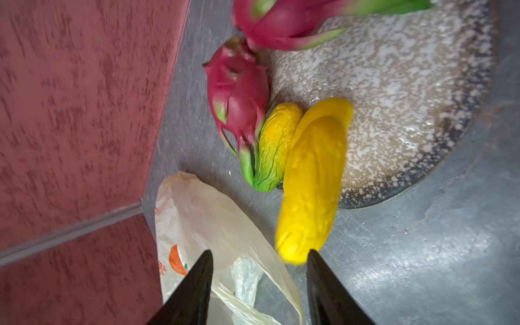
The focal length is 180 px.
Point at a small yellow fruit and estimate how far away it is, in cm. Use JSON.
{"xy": [279, 129], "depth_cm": 22.4}
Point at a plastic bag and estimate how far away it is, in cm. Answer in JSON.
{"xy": [201, 221], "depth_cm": 32.6}
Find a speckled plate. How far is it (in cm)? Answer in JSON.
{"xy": [410, 64], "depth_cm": 16.7}
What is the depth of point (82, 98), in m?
0.402
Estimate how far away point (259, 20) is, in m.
0.171
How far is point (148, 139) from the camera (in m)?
0.624
